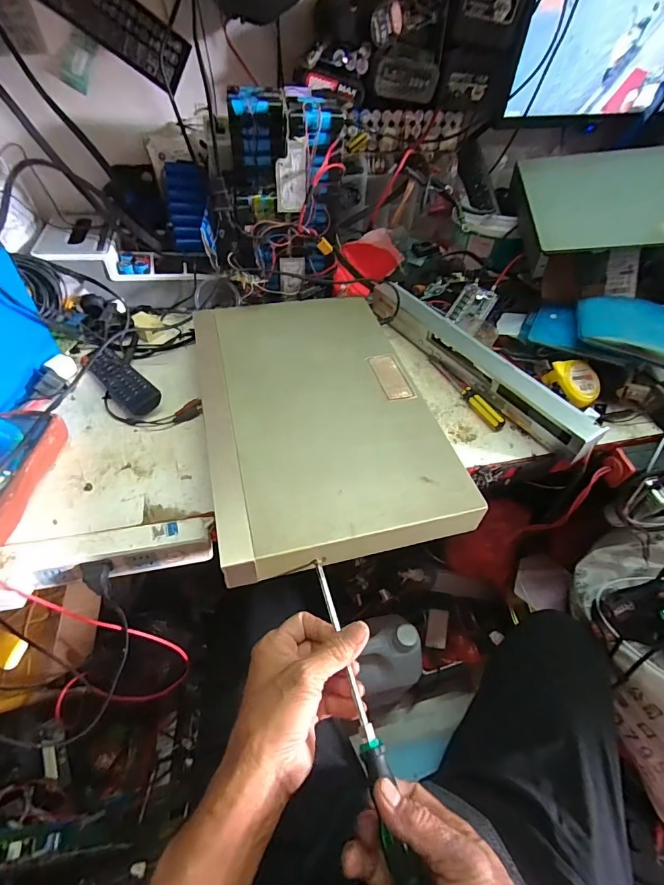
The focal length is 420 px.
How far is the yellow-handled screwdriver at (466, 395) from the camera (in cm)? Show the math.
Edges: (430, 357), (502, 429)
Actual span across the view ≈ 14.8 cm
Span in pixels = √((502 − 430)² + (429 − 357)²) = 102 px
Distance from the camera = focal length × actual span ÷ span in pixels = 420 × 14.8 ÷ 102 = 60.9 cm
